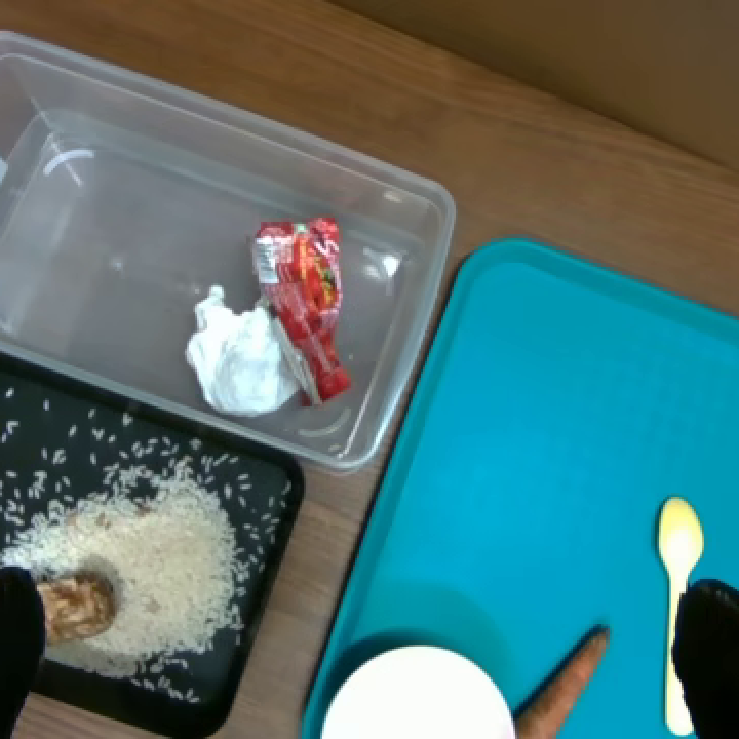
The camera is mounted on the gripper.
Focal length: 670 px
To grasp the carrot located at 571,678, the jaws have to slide right.
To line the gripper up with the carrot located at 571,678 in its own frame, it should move 0.143 m right and 0.316 m down.
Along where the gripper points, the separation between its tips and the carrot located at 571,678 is 0.244 m.
